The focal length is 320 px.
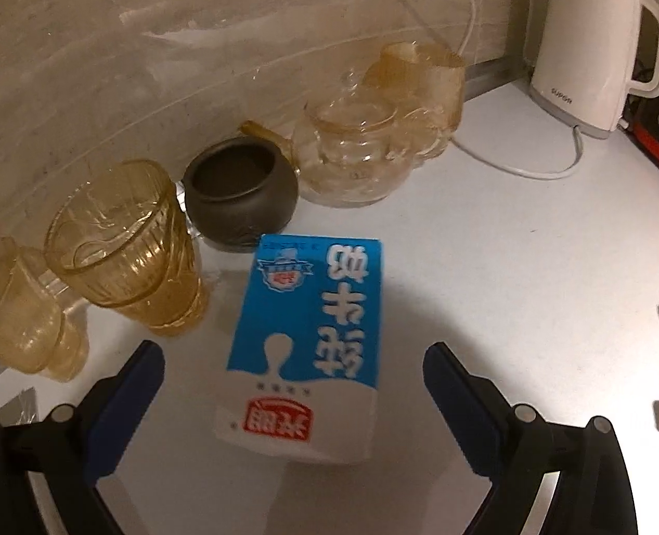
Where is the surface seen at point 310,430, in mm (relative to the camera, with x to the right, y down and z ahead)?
(-6, 62, 111)

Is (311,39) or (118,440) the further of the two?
(311,39)

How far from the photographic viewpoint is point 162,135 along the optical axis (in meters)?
0.172

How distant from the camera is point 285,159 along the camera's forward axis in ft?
0.628

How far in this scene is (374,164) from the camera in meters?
0.217

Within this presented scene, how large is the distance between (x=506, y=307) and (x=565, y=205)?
0.137m

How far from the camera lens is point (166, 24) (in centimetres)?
12.4

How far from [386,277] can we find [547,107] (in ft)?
1.224

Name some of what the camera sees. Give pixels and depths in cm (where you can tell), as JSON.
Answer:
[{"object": "amber mug", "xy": [424, 73], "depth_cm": 20.4}, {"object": "milk carton", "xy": [307, 338], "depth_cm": 13.3}, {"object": "dark pot", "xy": [242, 197], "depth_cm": 17.0}, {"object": "white counter", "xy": [507, 286], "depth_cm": 18.9}, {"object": "white kettle", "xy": [585, 62]}, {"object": "clear glass teapot", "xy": [351, 151]}]

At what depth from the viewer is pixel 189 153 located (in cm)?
19.3

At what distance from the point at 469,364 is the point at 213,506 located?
157 millimetres

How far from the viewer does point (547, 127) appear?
307 millimetres

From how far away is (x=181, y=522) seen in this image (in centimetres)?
11.5

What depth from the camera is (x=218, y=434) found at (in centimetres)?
11.0

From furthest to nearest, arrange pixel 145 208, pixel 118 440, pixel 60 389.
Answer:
1. pixel 60 389
2. pixel 145 208
3. pixel 118 440

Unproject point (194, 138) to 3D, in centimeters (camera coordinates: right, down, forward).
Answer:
(-8.9, -8.8, 18.9)

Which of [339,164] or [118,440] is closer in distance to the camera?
[118,440]

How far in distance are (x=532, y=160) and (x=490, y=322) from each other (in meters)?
0.198
